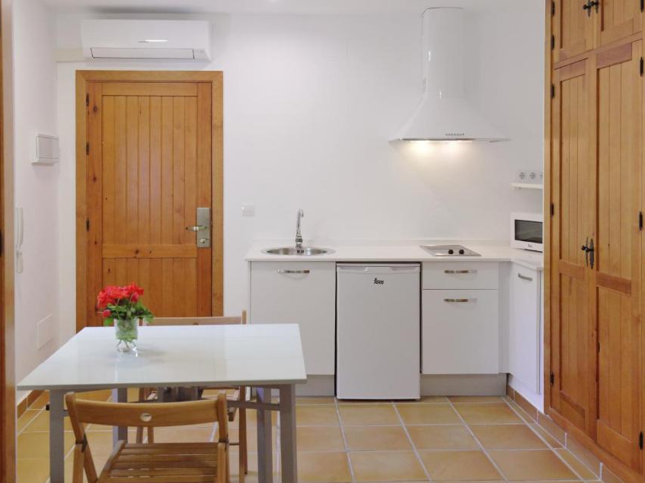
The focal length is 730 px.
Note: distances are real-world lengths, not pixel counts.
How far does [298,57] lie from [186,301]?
1904 mm

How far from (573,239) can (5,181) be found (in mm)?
2509

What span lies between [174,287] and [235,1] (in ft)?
6.57

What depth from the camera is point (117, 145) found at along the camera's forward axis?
5.11 m

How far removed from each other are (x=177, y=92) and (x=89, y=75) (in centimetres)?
61

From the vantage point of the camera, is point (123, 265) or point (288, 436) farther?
point (123, 265)

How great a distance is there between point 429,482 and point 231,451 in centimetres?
103

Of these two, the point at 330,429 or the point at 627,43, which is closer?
the point at 627,43

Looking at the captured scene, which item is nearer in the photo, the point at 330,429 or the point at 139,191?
the point at 330,429

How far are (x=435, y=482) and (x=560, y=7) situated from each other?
2.36 m

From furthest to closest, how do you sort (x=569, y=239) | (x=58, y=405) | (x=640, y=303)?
(x=569, y=239)
(x=640, y=303)
(x=58, y=405)

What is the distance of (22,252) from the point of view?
434cm

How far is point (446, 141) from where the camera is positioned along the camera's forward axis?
5.21m

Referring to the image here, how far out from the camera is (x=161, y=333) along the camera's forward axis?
306 cm

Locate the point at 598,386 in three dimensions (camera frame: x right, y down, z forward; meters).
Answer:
(1.23, 0.64, 3.30)

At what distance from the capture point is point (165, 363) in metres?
2.53

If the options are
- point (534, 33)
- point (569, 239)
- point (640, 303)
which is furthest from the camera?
point (534, 33)

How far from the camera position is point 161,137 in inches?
202

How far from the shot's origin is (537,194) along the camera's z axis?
5302 mm

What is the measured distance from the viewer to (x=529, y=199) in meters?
5.26

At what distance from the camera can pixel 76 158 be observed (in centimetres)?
508

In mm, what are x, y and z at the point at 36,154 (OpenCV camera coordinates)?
(-1758, -533, 4466)

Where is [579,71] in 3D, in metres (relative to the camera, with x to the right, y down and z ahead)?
(1.18, -0.78, 3.42)
